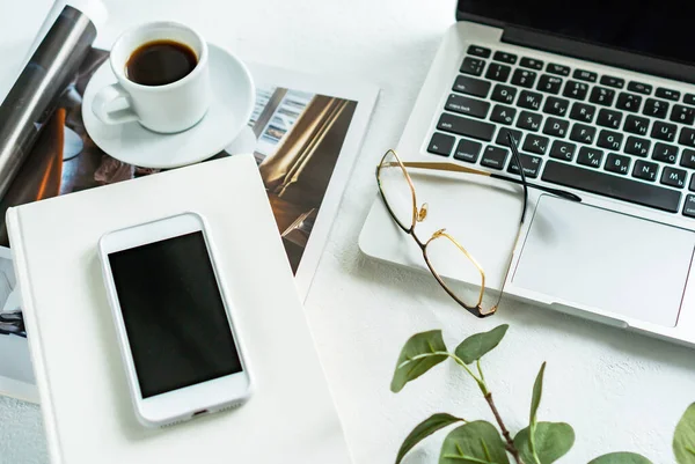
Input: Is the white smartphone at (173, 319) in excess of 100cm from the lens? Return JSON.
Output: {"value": false}
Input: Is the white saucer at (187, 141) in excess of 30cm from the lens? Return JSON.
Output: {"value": true}
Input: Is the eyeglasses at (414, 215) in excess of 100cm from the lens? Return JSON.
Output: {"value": false}
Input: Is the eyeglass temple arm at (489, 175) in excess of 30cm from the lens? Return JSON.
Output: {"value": true}
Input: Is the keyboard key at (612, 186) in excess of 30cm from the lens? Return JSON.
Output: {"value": true}
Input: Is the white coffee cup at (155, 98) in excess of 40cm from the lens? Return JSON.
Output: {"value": true}
